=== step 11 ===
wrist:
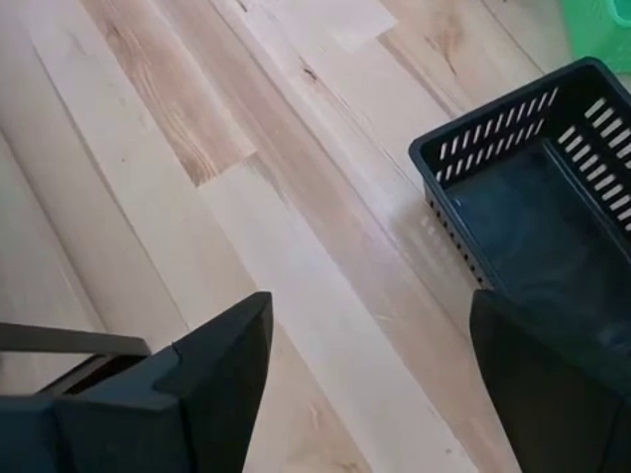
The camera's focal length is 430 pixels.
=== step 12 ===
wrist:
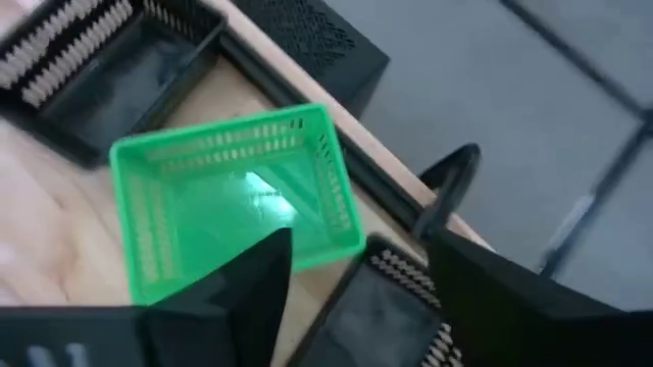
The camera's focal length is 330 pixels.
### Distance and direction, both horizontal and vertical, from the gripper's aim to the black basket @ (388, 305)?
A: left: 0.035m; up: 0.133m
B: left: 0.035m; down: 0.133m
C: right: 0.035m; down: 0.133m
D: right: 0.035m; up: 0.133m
C

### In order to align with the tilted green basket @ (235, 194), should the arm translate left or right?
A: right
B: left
B

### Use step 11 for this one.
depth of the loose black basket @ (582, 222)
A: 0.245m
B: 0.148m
A

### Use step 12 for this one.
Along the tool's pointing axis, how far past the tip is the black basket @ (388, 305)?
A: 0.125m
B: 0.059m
A

